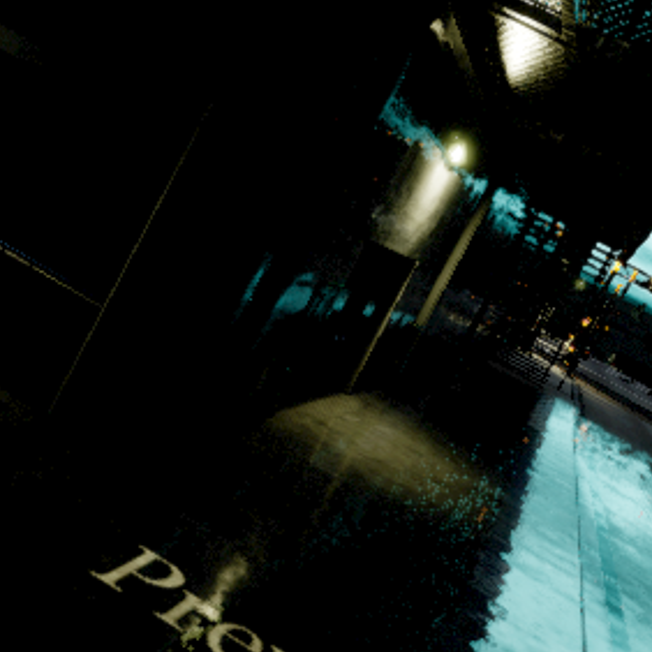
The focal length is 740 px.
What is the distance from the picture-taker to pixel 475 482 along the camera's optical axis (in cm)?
1060

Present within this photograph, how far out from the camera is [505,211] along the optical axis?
54.4 feet

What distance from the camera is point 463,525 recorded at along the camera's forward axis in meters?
8.55

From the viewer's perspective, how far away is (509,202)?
16.5 meters

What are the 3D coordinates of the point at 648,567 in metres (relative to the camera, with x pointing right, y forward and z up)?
(5.39, 11.56, -4.01)

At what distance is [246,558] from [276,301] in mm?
1891

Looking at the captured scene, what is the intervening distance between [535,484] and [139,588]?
878cm

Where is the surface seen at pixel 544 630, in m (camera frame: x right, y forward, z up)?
(2.10, 6.77, -2.85)

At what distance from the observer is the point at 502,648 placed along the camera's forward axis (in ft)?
19.9

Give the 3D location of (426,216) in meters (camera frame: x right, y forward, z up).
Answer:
(1.56, 10.63, 1.60)

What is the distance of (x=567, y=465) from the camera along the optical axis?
15.2 meters

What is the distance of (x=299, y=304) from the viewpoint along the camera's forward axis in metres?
7.96

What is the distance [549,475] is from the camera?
13445mm

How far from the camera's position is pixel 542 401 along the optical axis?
24338 millimetres
